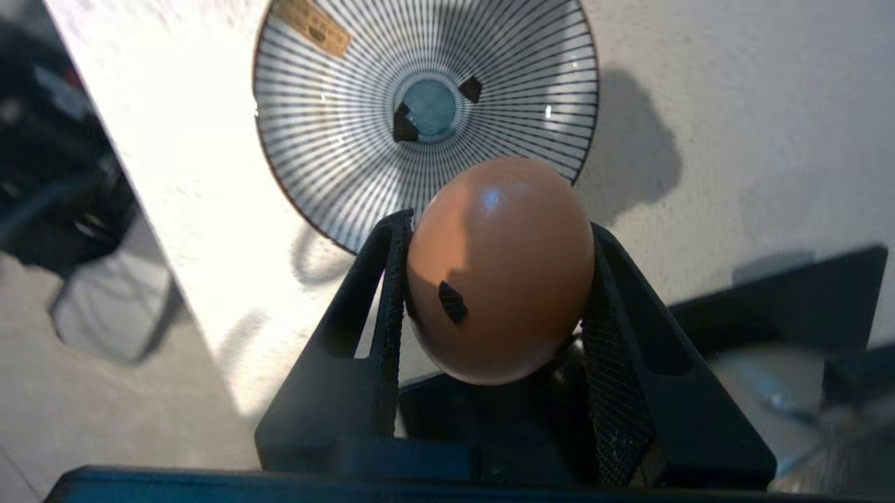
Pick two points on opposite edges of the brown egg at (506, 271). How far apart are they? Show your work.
True size ≈ 3.9 cm
Edges: (407, 271), (593, 271)
Apparent size = 593 − 407 = 186 px
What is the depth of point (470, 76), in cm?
24.9
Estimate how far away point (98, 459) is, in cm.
116.2
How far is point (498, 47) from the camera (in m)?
0.244
